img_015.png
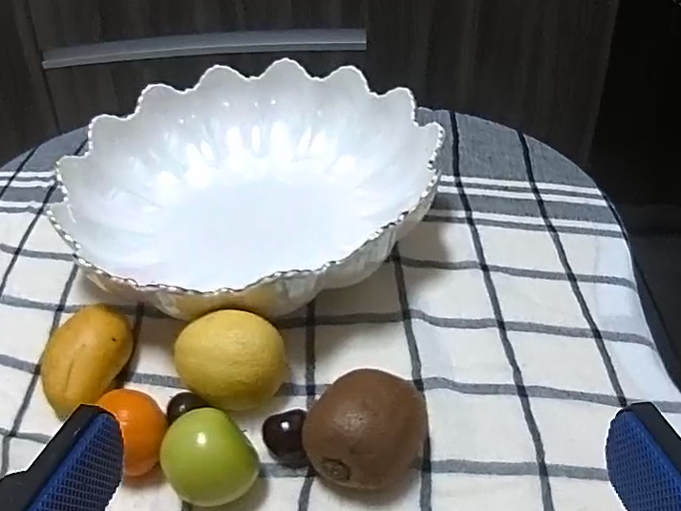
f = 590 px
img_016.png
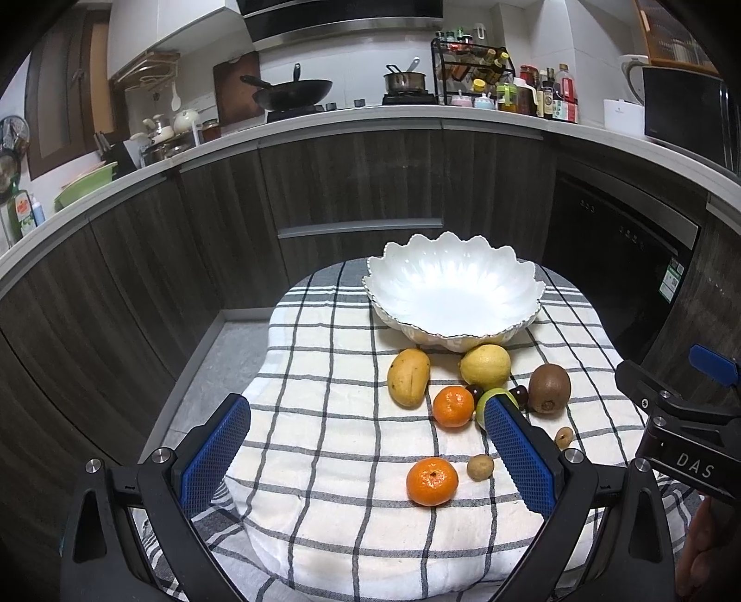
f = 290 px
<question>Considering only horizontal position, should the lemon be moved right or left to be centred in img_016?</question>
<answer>left</answer>
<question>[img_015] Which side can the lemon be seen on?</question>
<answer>left</answer>
